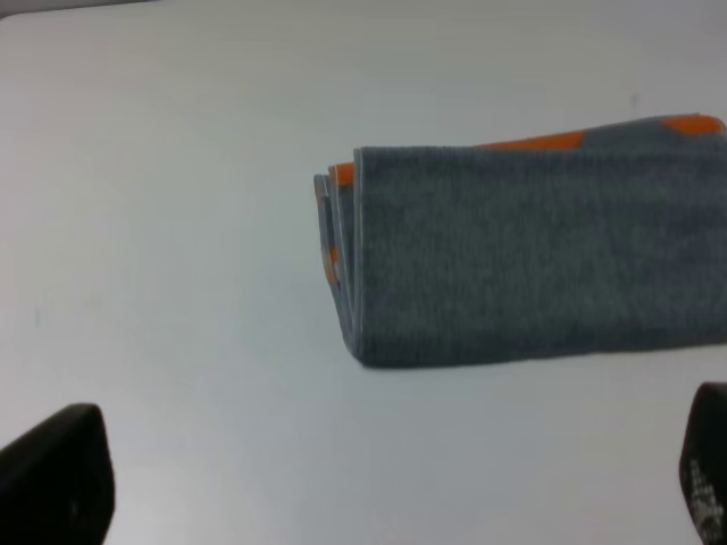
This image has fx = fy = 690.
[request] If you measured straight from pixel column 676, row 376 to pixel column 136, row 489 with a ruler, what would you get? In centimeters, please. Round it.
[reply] 33 centimeters.
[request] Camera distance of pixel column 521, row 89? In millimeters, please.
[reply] 568 millimeters.
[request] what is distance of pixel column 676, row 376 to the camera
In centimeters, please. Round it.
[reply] 43 centimeters.
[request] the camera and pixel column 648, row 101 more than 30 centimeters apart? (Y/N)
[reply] Y.
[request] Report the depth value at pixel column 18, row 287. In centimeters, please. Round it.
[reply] 46 centimeters.
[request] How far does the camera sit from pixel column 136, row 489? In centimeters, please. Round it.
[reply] 39 centimeters.
